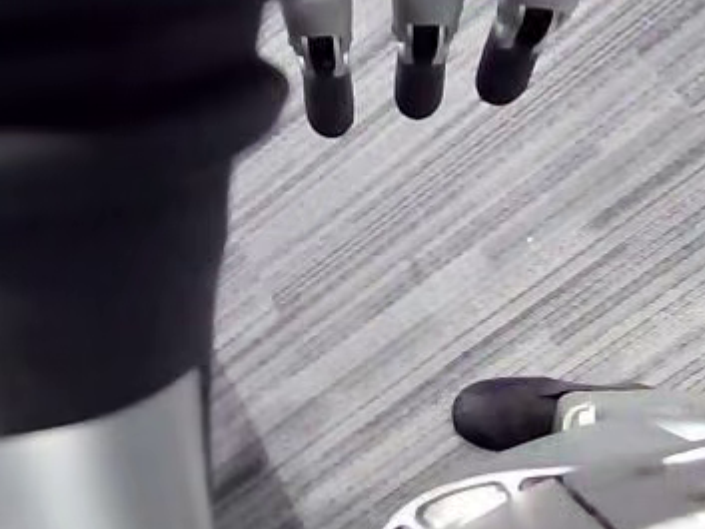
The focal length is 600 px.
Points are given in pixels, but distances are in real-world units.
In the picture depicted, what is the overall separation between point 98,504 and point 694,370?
0.566 m

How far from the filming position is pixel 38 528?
64mm

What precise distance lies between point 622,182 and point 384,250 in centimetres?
24.5

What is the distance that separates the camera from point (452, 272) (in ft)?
2.047

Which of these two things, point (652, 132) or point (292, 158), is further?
point (292, 158)

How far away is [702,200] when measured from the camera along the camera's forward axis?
1.806ft

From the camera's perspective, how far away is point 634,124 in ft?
1.920

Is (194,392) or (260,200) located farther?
(260,200)

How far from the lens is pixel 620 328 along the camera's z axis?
1.817ft

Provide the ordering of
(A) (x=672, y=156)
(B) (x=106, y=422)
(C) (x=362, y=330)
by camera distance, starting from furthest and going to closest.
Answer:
1. (C) (x=362, y=330)
2. (A) (x=672, y=156)
3. (B) (x=106, y=422)

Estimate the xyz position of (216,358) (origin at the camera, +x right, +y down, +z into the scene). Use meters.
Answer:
(-0.159, 0.109, 0.706)

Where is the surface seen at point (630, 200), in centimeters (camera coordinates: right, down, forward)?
(26.3, -6.1, 57.3)

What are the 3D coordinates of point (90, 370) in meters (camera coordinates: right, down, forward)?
(-0.026, 0.010, 0.060)

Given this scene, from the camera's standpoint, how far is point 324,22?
0.423ft

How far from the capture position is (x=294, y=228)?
27.64 inches

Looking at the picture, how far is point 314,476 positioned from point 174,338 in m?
0.605

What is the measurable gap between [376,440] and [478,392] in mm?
118

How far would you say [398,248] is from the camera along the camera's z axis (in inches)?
25.63

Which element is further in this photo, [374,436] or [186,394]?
[374,436]

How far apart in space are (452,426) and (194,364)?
55.2 cm

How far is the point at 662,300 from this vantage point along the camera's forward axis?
0.546 metres

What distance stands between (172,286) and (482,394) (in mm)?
542

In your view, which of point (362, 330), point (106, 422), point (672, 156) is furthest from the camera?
point (362, 330)
